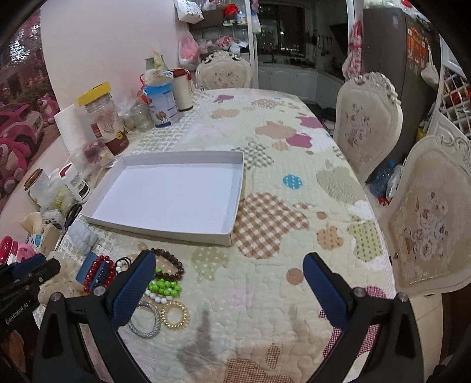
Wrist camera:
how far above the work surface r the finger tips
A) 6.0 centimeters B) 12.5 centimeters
B
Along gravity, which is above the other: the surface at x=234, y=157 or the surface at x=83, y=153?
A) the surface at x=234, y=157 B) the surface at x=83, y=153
B
